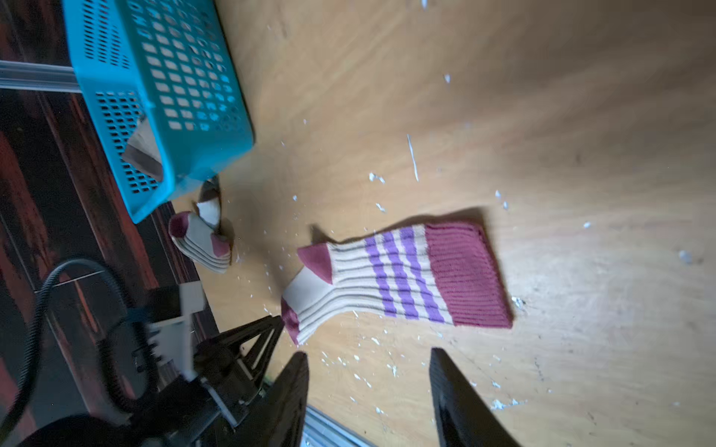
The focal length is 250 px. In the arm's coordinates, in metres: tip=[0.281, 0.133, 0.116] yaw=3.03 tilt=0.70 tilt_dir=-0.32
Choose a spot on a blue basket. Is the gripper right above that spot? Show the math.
Blue basket: pixel (150, 56)
Going straight down, the gripper lands at: (463, 258)
Offset right in the picture ~ -0.245 m
Offset up in the picture ~ 0.133 m
Picture right, in the arm's axes = (cos(yaw), sin(yaw)) = (cos(3.03), sin(3.03)) = (-0.994, 0.111)
Picture up, in the arm's axes = (-sin(yaw), cos(yaw)) = (-0.111, -0.994)
Move = offset right * picture right + offset up * picture up = -0.245 * (-0.994, 0.111) + 0.133 * (-0.111, -0.994) = (0.229, -0.159) m
New position = tip + move = (0.281, 0.133) + (0.229, -0.159) = (0.510, -0.026) m
Distance to move = sqrt(0.229**2 + (-0.159)**2) = 0.279 m
Lined up (within 0.02 m)? 0.279 >= 0.02, so no
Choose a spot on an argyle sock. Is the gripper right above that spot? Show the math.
Argyle sock: pixel (418, 272)
Going straight down, the gripper lands at: (463, 258)
Offset right in the picture ~ -0.033 m
Offset up in the picture ~ -0.023 m
Picture right, in the arm's axes = (cos(yaw), sin(yaw)) = (cos(3.03), sin(3.03)) = (-0.994, 0.111)
Picture up, in the arm's axes = (-sin(yaw), cos(yaw)) = (-0.111, -0.994)
Move = offset right * picture right + offset up * picture up = -0.033 * (-0.994, 0.111) + (-0.023) * (-0.111, -0.994) = (0.035, 0.019) m
New position = tip + move = (0.281, 0.133) + (0.035, 0.019) = (0.316, 0.152) m
Distance to move = sqrt(0.035**2 + 0.019**2) = 0.040 m
Lined up (within 0.02 m)? 0.040 >= 0.02, so no
